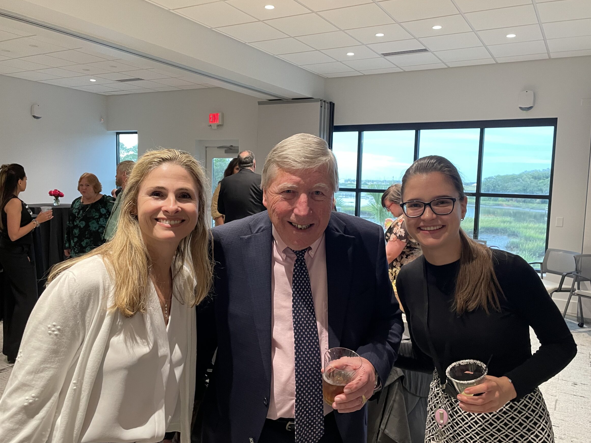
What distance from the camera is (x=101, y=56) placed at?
6754mm

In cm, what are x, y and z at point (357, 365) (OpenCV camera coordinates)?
(16, 38, 125)

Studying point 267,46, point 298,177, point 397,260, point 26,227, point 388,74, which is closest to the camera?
point 298,177

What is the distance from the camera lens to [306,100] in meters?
7.95

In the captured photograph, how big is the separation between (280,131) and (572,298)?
512cm

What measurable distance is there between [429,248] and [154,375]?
897mm

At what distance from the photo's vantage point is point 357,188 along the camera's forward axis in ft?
27.4

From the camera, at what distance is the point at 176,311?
51.7 inches

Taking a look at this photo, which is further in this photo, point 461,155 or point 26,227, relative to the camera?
point 461,155

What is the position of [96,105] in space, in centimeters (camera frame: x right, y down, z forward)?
(-432, -253, 1026)

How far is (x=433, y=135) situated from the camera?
756cm

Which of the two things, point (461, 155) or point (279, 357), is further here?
point (461, 155)

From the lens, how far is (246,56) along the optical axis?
6.39 metres

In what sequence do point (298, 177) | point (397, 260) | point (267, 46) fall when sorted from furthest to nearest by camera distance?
point (267, 46) → point (397, 260) → point (298, 177)

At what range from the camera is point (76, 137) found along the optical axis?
982 centimetres

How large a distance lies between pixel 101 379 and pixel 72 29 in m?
4.33

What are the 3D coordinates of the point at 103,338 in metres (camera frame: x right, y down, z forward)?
(-0.47, 0.28, 1.16)

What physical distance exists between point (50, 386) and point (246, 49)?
5910 millimetres

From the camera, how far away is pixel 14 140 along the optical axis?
28.3ft

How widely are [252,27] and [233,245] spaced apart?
4.70 metres

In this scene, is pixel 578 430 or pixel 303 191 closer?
pixel 303 191

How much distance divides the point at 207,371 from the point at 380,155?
7011 mm

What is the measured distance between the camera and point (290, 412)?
1.33m
